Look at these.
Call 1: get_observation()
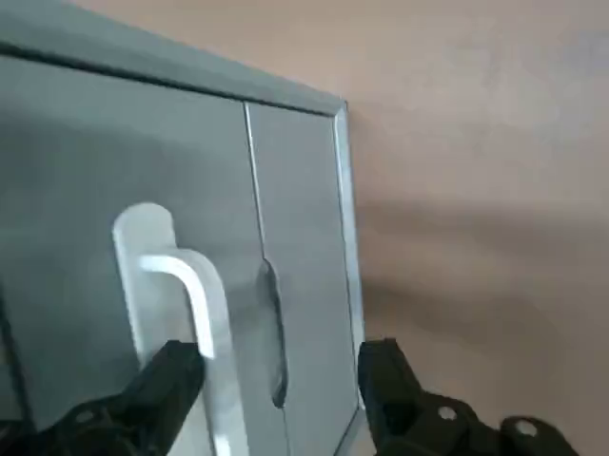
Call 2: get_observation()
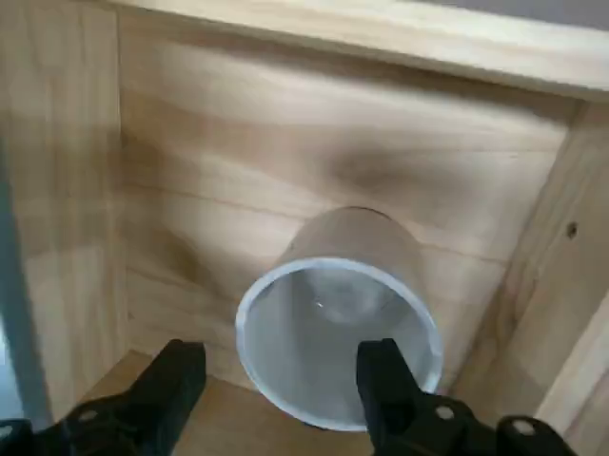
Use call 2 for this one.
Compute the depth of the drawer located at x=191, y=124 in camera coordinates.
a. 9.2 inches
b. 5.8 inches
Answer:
a. 9.2 inches
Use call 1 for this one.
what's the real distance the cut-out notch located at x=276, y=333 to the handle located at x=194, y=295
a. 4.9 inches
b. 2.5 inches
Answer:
a. 4.9 inches
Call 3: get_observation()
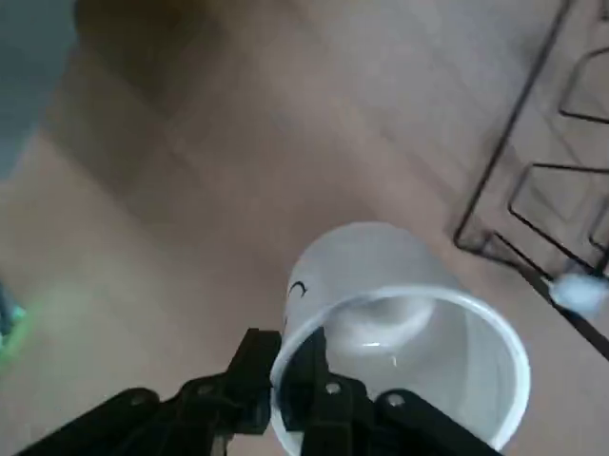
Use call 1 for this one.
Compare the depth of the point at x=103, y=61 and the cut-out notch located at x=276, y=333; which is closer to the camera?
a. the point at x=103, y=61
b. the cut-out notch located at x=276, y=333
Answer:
a. the point at x=103, y=61
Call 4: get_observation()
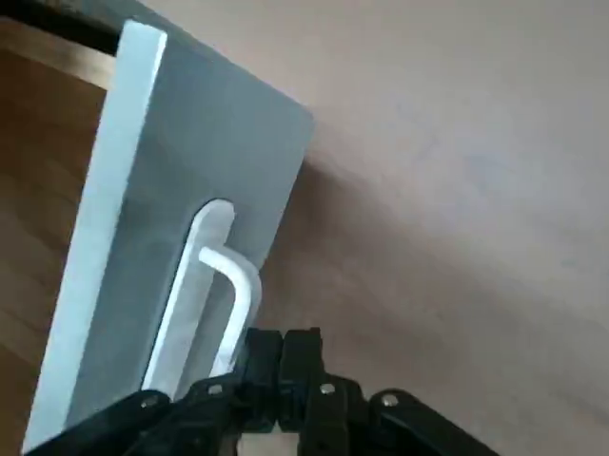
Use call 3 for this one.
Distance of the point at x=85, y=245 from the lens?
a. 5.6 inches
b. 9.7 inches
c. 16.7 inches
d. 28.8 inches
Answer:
c. 16.7 inches
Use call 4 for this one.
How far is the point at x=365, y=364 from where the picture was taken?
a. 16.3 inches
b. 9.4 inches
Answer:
a. 16.3 inches
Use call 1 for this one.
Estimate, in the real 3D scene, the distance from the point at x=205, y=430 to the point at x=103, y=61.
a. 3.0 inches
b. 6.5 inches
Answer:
b. 6.5 inches
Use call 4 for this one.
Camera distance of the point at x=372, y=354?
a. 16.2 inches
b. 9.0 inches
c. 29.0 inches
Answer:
a. 16.2 inches
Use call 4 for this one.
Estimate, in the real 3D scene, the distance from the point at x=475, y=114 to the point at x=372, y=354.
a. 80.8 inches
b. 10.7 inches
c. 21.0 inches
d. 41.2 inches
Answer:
b. 10.7 inches
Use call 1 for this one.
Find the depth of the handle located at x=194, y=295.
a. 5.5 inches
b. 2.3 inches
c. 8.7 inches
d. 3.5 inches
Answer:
a. 5.5 inches
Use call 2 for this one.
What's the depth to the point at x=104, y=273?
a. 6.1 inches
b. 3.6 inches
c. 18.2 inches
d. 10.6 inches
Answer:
d. 10.6 inches
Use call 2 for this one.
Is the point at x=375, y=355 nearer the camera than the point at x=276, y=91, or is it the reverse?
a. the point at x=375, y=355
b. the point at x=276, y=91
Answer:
a. the point at x=375, y=355
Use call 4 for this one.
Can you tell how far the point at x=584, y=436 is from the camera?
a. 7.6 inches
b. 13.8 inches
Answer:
b. 13.8 inches
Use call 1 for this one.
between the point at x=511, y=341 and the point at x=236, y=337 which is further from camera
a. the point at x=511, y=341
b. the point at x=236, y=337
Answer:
a. the point at x=511, y=341
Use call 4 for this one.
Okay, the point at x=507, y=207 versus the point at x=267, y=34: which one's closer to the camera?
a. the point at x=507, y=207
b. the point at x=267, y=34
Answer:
a. the point at x=507, y=207
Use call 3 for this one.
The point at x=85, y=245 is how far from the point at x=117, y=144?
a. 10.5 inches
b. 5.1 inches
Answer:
b. 5.1 inches
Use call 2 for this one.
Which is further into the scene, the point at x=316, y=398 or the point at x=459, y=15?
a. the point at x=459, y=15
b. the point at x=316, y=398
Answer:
b. the point at x=316, y=398
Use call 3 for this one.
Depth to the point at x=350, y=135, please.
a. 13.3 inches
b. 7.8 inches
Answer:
a. 13.3 inches
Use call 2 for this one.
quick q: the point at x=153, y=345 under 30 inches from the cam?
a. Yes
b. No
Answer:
a. Yes
